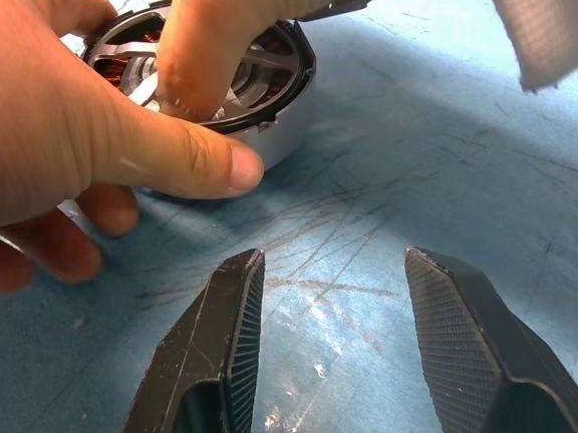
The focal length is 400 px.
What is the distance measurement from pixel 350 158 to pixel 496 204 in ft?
0.21

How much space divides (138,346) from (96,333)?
0.050 ft

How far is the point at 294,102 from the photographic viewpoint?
0.482 ft

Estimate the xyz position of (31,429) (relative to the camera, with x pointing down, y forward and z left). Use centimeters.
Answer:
(6.3, 11.6, 7.6)

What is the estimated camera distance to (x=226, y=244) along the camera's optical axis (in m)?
0.15

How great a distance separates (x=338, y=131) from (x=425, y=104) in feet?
0.16

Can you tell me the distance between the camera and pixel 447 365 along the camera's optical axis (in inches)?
2.93

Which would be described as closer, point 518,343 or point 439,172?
point 518,343

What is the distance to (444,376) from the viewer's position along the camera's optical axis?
0.248 ft

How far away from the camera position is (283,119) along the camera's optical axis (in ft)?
0.48

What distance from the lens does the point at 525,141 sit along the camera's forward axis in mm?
184

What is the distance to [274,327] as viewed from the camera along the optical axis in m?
0.13

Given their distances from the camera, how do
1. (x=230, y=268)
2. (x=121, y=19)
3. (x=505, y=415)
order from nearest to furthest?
(x=505, y=415) → (x=230, y=268) → (x=121, y=19)

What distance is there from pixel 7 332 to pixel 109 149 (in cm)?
8.4

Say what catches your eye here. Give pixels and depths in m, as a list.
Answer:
- dark metal spoked rotor (262,72): 0.156 m

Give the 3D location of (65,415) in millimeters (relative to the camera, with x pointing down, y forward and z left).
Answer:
(60, 118, 67)

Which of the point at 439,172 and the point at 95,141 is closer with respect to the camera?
the point at 95,141

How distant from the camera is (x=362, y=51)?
0.722 feet
